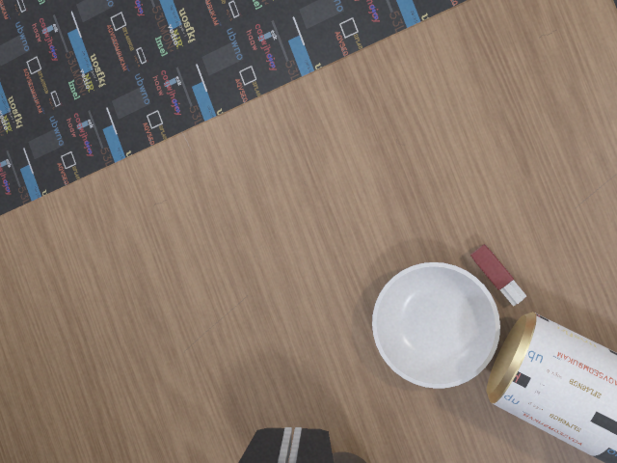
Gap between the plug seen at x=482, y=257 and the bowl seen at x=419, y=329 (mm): 9
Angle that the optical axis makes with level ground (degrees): 73
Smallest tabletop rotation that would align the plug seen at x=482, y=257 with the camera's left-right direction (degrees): 50
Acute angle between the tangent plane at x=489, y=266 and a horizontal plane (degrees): 1
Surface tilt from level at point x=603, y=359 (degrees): 60
